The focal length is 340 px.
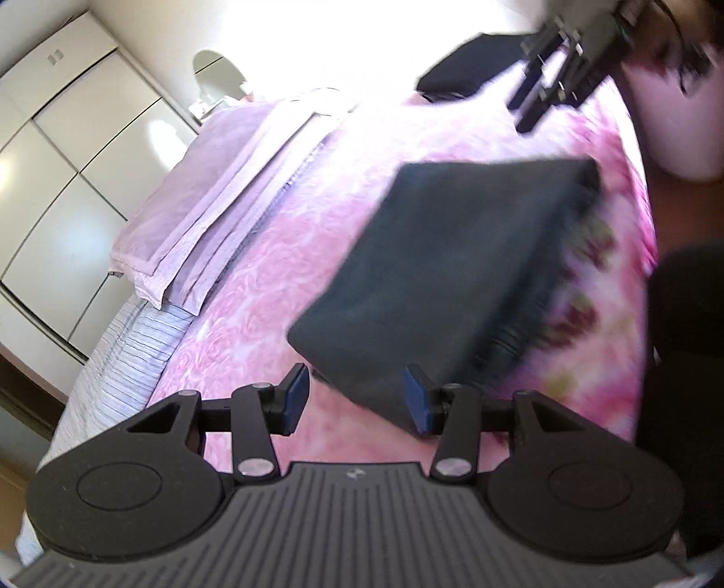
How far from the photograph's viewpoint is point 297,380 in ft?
0.368

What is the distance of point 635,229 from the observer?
0.698 ft

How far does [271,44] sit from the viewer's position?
1.196m

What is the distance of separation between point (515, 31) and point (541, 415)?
1.135 meters

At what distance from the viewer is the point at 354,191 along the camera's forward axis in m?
0.634

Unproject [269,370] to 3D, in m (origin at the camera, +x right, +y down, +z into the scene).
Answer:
(-0.113, 0.108, 0.429)

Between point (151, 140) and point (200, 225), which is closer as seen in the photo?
point (200, 225)

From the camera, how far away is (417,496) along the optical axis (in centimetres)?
5.2

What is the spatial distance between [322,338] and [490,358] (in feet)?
0.508

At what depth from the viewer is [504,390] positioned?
215 mm

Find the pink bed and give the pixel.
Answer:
(281, 290)

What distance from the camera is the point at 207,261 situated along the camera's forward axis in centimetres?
74.6

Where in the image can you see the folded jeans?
[457, 281]

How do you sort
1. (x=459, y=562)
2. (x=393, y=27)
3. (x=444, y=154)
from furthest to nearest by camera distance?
(x=393, y=27) → (x=444, y=154) → (x=459, y=562)

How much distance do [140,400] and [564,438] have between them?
801 millimetres

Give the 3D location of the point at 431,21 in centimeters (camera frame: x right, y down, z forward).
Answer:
(24.9, -88.2, 81.7)

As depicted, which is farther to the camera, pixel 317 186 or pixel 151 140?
pixel 151 140

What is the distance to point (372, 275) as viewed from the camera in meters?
0.330

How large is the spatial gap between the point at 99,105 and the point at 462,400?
2.315 meters
